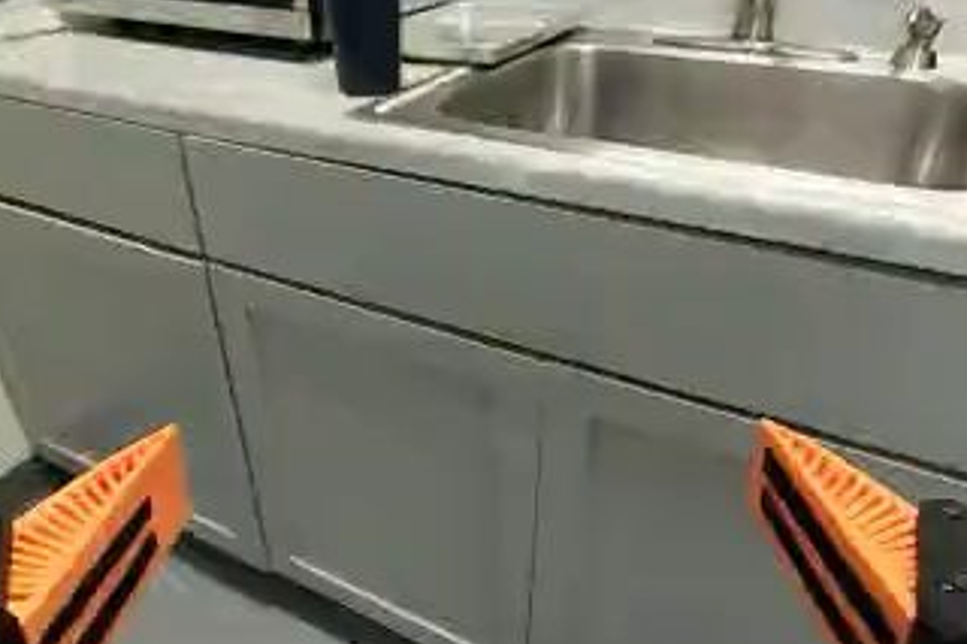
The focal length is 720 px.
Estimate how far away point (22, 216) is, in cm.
94.3
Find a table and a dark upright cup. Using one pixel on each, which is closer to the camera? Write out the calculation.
Table: pixel (158, 80), depth ≈ 81.6 cm
Dark upright cup: pixel (358, 10), depth ≈ 69.3 cm
Compare the depths: 69.3 < 81.6
Closer: dark upright cup
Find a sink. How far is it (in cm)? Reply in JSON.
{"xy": [769, 119], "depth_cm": 87.5}
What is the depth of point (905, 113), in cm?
80.2
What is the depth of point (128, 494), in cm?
15.3
